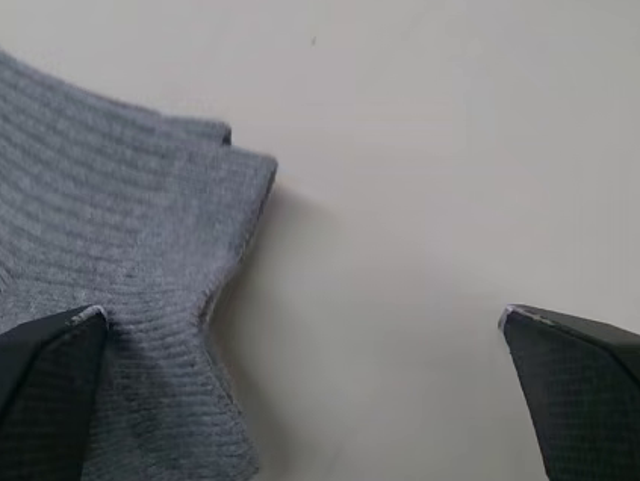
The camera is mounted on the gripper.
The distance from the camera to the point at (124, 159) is 10.6 cm.
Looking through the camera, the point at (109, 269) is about 10.0 cm away.
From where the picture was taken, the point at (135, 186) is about 10.4 cm away.
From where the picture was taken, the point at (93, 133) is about 10.8 cm away.
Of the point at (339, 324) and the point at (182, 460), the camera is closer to the point at (182, 460).
